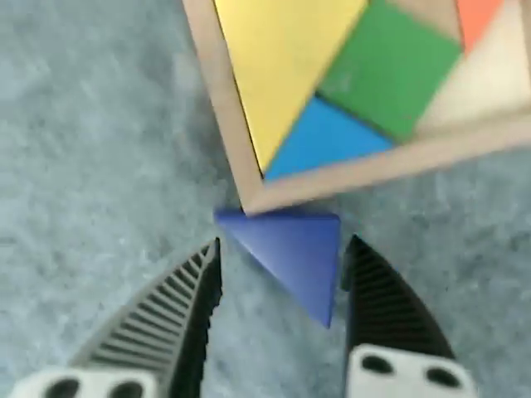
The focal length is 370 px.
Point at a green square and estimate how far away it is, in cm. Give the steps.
Location: (393, 61)
Endpoints: (345, 44), (432, 95)
Size in the image = √((432 − 345)² + (95 − 44)²) = 101 px
Physical size ≈ 3.5 cm
Distance = focal length × physical size ÷ size in the image = 370 × 3.5 ÷ 101 = 12.8 cm
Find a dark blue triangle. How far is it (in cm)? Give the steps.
Location: (295, 244)
Endpoints: (270, 271), (328, 213)
Size in the image = √((328 − 270)² + (271 − 213)²) = 82 px
Physical size ≈ 3.2 cm
Distance = focal length × physical size ÷ size in the image = 370 × 3.2 ÷ 82 = 14.4 cm
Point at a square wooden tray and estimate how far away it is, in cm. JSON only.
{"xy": [478, 115], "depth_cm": 13.5}
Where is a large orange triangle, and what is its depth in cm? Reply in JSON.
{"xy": [476, 12], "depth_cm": 12.3}
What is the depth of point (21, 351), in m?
0.164
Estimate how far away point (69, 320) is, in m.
0.160
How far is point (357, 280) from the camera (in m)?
0.105
